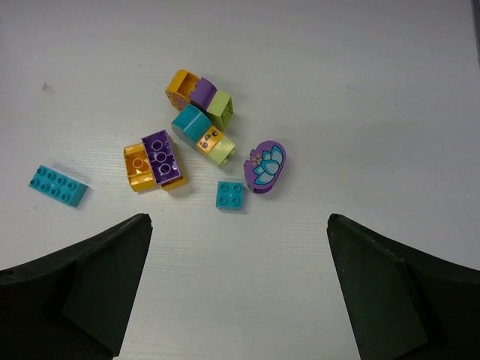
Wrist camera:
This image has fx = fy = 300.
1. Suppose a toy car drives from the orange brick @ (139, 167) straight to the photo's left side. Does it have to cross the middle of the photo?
no
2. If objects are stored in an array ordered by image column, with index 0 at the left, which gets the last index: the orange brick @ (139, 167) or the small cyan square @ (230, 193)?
the small cyan square
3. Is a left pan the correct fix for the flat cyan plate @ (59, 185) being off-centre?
yes
